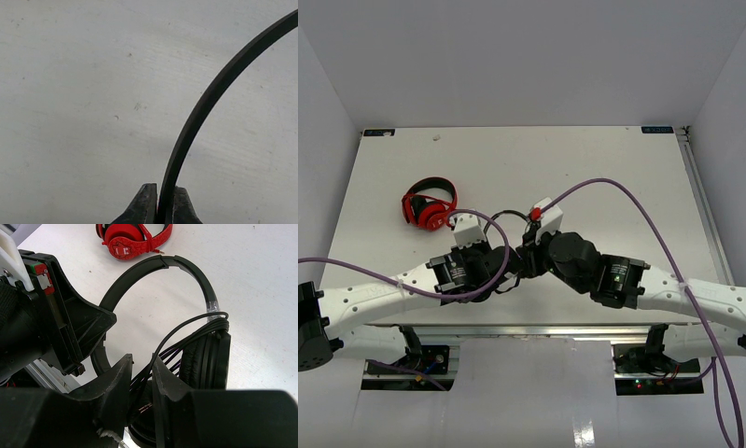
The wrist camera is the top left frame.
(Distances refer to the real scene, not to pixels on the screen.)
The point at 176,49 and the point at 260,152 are 0.118 m apart.
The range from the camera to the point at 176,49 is 0.322 m.
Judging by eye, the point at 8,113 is 0.293 m from the camera.
